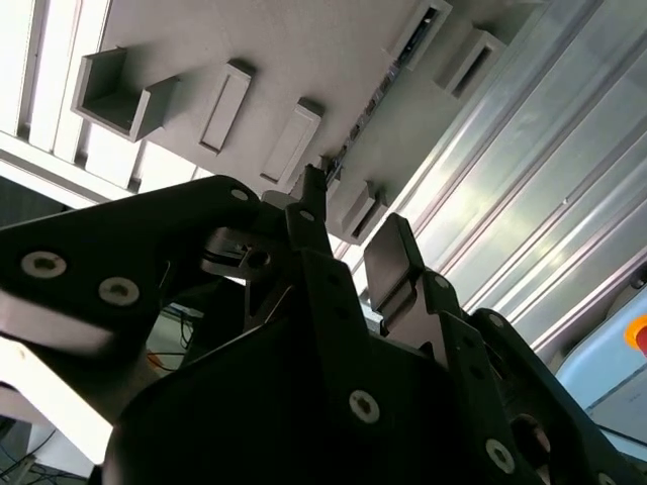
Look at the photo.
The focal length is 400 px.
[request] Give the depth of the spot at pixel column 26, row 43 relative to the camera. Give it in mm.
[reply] Approximately 244 mm
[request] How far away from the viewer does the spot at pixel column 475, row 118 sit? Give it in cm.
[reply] Approximately 25.4 cm
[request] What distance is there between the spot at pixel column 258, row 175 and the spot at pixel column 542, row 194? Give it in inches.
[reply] Approximately 7.8 in
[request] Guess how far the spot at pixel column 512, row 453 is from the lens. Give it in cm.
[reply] Approximately 7.1 cm
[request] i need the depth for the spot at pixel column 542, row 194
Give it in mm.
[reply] Approximately 278 mm
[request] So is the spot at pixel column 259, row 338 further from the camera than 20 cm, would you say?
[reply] No
